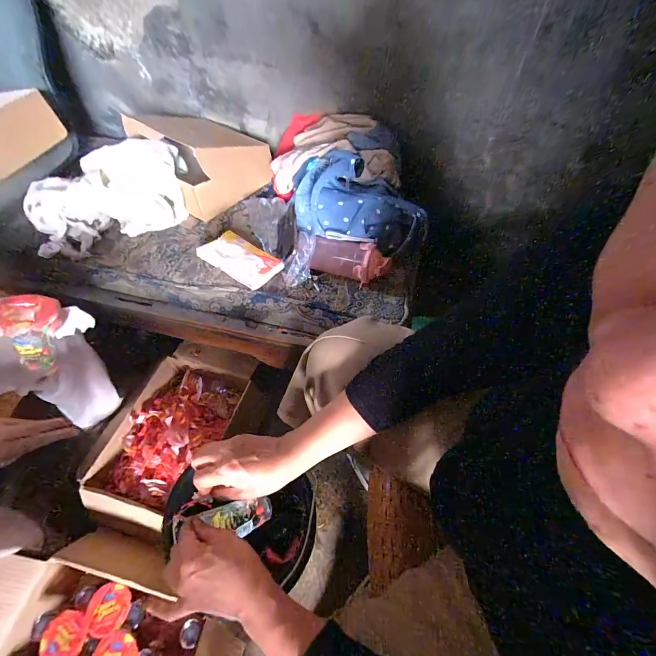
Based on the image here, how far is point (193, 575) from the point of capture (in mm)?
324

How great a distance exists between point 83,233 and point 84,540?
655mm

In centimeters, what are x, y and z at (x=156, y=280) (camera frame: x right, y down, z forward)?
(-38.1, -10.5, 71.1)

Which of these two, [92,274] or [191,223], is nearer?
[92,274]

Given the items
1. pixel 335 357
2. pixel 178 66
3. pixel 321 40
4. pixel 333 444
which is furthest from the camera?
pixel 178 66

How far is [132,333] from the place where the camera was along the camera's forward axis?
0.792 meters

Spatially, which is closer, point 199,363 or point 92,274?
point 92,274

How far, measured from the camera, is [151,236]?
2.523 ft

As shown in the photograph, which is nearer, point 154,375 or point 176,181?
point 176,181

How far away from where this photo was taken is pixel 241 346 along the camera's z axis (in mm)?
757

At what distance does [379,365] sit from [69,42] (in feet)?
3.717

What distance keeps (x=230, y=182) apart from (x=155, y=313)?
1.203ft

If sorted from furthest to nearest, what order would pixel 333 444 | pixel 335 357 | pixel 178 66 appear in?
1. pixel 178 66
2. pixel 335 357
3. pixel 333 444

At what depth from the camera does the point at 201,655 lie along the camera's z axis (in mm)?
540

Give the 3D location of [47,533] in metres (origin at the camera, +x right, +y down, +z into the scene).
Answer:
(-0.565, 0.415, 0.644)

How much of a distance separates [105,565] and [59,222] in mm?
708

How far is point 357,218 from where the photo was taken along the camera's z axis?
0.694 meters

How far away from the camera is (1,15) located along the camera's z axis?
76.8cm

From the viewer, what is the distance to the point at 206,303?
707 millimetres

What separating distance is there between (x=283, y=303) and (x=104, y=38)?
2.718 feet

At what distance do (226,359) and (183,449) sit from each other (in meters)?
0.236

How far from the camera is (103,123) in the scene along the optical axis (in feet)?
3.179

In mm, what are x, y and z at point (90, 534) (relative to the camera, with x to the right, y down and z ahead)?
(-505, 440, 681)
